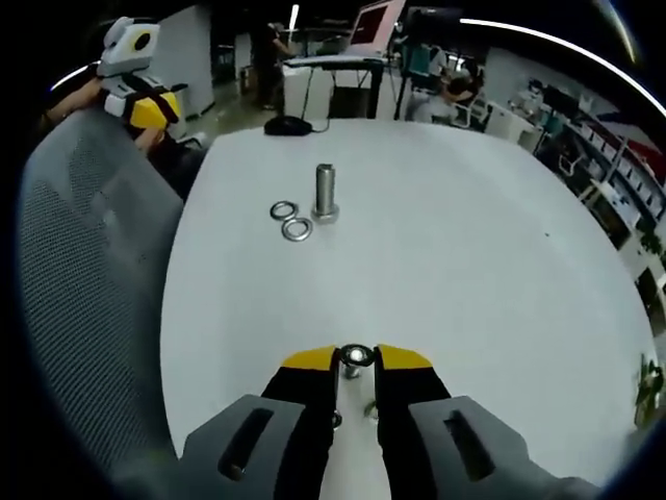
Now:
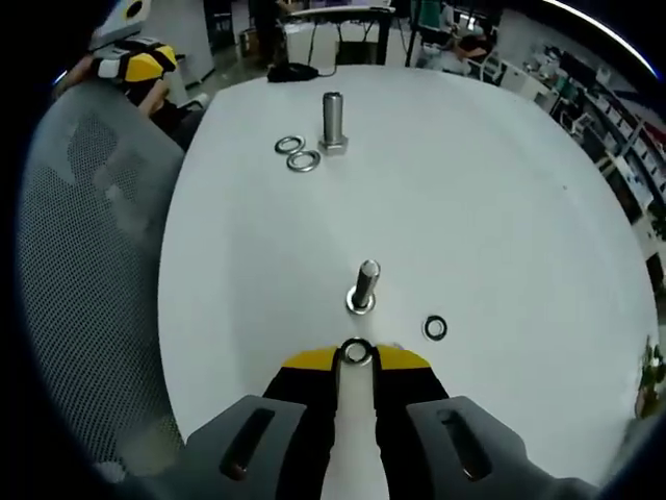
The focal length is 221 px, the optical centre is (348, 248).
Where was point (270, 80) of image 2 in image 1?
[266, 132]
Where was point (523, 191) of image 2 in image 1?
[506, 247]
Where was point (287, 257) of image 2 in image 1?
[282, 325]
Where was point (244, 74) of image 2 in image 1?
[242, 111]
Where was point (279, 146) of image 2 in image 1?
[273, 211]
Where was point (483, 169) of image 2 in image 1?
[466, 230]
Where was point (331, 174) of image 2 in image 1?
[323, 243]
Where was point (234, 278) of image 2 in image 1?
[234, 341]
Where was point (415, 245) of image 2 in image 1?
[399, 314]
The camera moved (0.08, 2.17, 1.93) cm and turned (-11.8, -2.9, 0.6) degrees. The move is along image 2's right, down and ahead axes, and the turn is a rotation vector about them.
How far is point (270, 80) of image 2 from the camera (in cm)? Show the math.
Match in image 1: (266, 132)
Lens distortion: too large to triangulate
Estimated depth ≈ 34.5 cm
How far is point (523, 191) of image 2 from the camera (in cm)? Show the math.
Match in image 1: (506, 247)
Lens distortion: too large to triangulate
Estimated depth ≈ 22.0 cm
